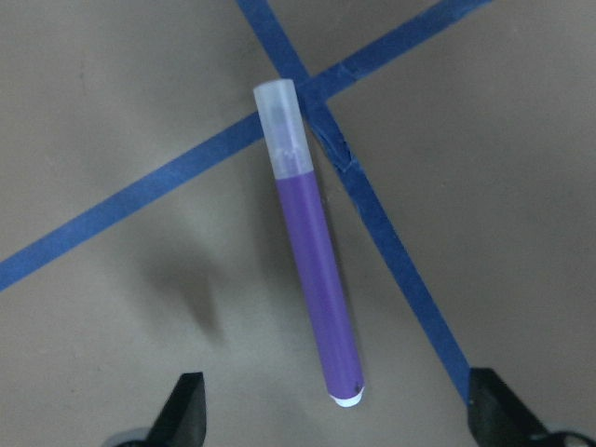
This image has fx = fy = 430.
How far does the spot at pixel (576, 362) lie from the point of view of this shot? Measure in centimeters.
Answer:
Depth: 19.2 centimeters.
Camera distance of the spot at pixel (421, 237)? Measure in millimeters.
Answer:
It's 180 millimeters away.
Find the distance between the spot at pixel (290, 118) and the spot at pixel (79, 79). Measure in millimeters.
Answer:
Looks like 82 millimeters.
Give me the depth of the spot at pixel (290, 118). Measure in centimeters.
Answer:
I'd say 16.3 centimeters.
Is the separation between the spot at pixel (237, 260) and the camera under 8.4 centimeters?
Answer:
No
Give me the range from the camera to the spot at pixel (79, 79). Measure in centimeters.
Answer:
Somewhere near 16.6 centimeters.
